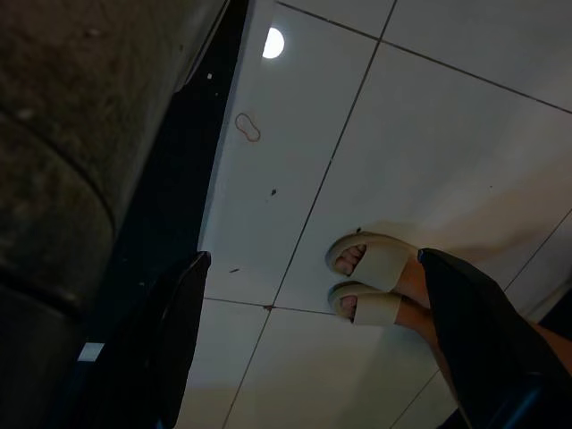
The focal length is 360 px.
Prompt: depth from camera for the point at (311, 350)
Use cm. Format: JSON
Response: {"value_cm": 94.3}

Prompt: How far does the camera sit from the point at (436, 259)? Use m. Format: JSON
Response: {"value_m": 0.104}

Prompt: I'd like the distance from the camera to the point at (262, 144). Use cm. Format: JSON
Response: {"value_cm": 60.0}

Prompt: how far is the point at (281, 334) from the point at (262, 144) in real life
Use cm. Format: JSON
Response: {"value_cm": 50.6}

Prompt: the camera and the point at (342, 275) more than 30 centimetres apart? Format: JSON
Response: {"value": true}

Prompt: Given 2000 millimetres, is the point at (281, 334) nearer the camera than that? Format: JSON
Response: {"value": true}

